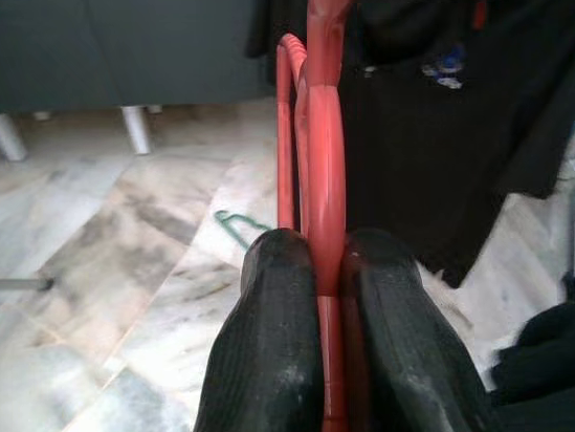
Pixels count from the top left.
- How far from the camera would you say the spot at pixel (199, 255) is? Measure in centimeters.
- 100.9 centimeters
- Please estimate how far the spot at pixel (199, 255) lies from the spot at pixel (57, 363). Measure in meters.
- 0.359 meters
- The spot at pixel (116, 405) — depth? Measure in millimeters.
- 778 millimeters
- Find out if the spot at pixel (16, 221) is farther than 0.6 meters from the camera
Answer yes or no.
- Yes
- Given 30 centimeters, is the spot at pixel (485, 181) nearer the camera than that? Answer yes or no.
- No
